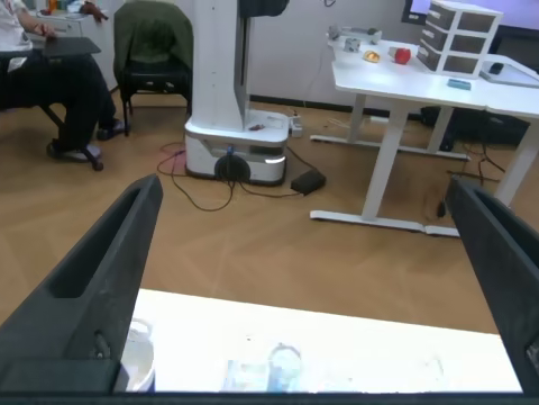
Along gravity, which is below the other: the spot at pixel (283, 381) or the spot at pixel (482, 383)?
It's the spot at pixel (482, 383).
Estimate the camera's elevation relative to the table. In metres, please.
It's 0.411 m up.
